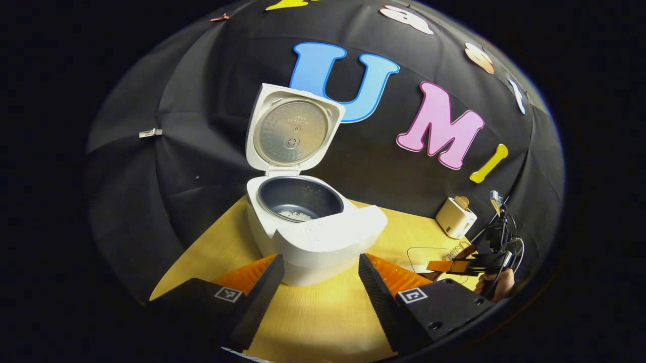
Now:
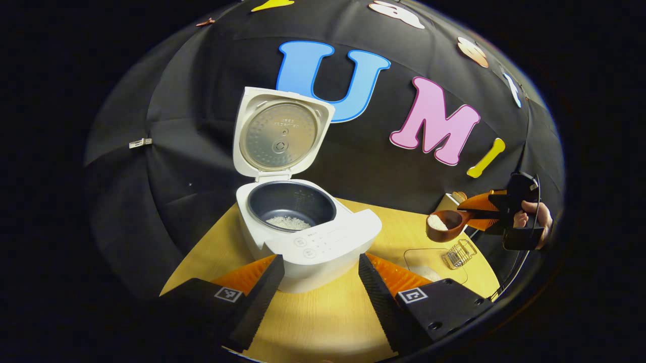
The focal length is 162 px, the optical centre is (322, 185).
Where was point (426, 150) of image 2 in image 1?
[430, 153]
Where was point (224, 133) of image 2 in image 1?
[234, 128]
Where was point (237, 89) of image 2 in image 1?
[252, 86]
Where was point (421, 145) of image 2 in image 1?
[426, 148]
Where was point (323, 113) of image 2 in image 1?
[334, 112]
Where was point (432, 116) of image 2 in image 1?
[438, 120]
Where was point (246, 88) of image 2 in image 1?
[263, 85]
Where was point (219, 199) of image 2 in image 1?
[225, 194]
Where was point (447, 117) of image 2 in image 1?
[452, 121]
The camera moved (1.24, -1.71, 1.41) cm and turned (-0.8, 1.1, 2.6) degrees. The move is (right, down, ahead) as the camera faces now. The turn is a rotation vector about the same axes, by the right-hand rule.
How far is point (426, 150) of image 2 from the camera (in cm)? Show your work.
In image 1: (430, 153)
Lens distortion: too large to triangulate
Depth by eye ≈ 49.7 cm
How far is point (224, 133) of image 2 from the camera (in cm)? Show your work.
In image 1: (234, 128)
Lens distortion: too large to triangulate
Depth by eye ≈ 48.8 cm
